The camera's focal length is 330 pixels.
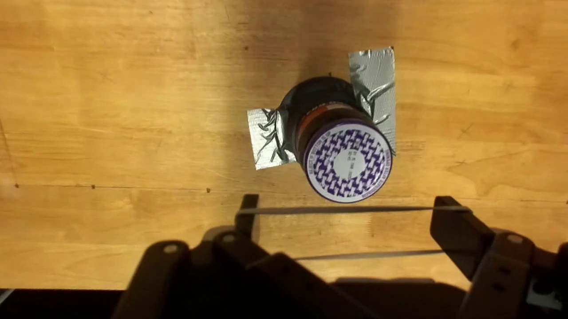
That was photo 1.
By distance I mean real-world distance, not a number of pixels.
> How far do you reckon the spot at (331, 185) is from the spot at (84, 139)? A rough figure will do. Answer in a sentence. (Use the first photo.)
The segment joining the spot at (331, 185) and the spot at (84, 139) has a length of 29 cm.
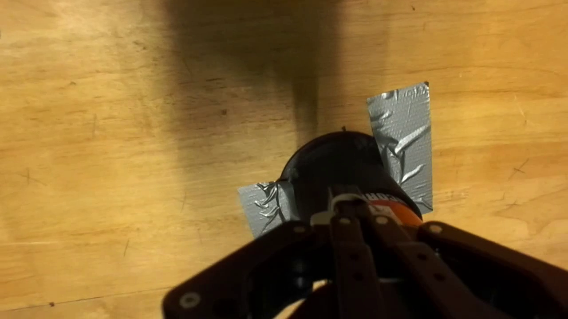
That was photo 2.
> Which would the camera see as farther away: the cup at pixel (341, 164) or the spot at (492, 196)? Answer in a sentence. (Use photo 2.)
Given the cup at pixel (341, 164) and the spot at (492, 196), the farther one from the lens is the spot at (492, 196).
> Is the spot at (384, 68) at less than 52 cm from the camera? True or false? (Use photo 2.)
true
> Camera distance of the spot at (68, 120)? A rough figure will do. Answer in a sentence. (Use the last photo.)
As far as I can tell, the spot at (68, 120) is 23 cm from the camera.
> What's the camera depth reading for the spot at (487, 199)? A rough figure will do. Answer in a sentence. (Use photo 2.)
The range from the camera to the spot at (487, 199) is 31 cm.
